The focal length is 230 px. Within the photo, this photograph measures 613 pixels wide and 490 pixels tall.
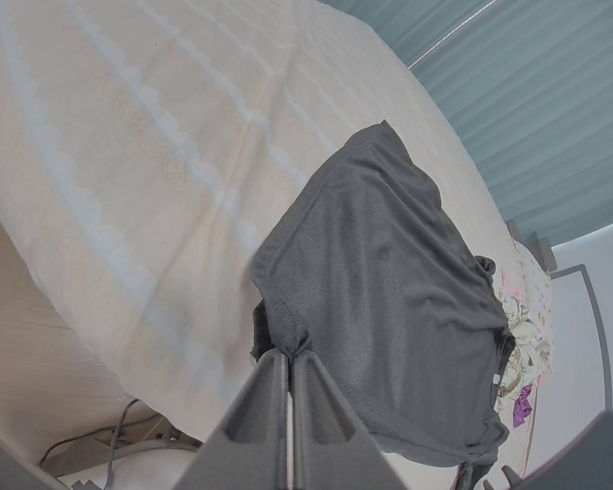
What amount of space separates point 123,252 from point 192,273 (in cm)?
4.0

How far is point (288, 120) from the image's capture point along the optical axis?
0.694 ft

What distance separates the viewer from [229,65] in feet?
0.616

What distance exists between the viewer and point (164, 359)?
0.103 metres

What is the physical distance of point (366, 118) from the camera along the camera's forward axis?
32.6cm

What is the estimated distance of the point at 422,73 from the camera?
1.162 meters

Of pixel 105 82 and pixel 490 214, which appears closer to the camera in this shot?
pixel 105 82

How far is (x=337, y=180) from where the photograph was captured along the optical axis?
0.211 meters

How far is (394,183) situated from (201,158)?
217mm

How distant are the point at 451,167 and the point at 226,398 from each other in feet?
2.418

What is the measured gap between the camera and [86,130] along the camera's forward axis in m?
0.097

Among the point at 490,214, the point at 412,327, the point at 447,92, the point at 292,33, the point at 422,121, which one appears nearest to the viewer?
the point at 412,327

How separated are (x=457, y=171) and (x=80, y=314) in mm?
841

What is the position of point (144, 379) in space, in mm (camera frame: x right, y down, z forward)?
(-89, 77, 100)

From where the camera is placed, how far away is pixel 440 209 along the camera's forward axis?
14.27 inches

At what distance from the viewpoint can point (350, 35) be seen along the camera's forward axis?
53.4 centimetres

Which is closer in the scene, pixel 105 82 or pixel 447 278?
pixel 105 82

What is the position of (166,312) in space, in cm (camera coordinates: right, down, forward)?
(-7.4, 3.7, 10.8)

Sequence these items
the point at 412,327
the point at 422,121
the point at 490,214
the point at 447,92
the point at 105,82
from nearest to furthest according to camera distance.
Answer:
the point at 105,82 < the point at 412,327 < the point at 422,121 < the point at 490,214 < the point at 447,92

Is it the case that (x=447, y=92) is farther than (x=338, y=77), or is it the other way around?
(x=447, y=92)

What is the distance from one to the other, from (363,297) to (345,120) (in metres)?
0.231

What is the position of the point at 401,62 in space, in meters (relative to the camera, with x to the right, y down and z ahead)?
(0.480, -0.878, 0.892)

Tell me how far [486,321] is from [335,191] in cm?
39.9
